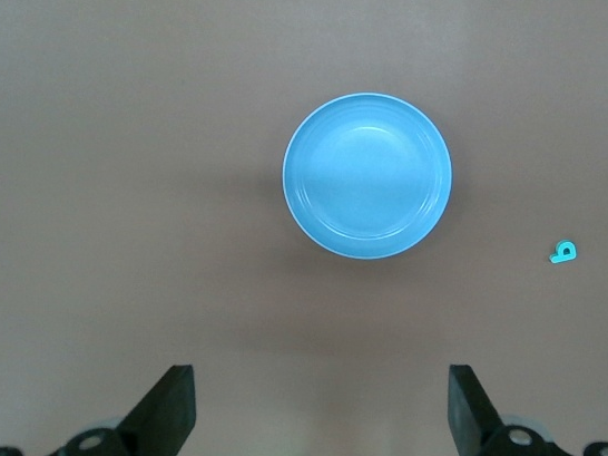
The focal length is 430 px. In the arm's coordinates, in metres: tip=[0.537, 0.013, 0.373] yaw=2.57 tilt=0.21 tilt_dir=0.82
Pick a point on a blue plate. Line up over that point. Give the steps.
Blue plate: pixel (366, 172)
Where the gripper would land: (351, 173)
Offset right in the image ≈ 0.018 m
Offset up in the image ≈ 0.001 m
Image right, in the arm's axes = (cos(yaw), sin(yaw)) = (cos(2.57), sin(2.57)) = (-0.841, 0.541)
Image up, in the arm's axes = (-sin(yaw), cos(yaw)) = (-0.541, -0.841)
Move = offset right × image right + offset up × image up = 0.018 × (-0.841, 0.541) + 0.001 × (-0.541, -0.841) = (-0.016, 0.009) m
Goal = tip + move = (0.537, 0.013) + (-0.016, 0.009) = (0.521, 0.022) m
Length of the move = √((-0.016)² + 0.009²) = 0.018 m
Lined up before moving (within 0.02 m)? 0.018 < 0.02, so yes
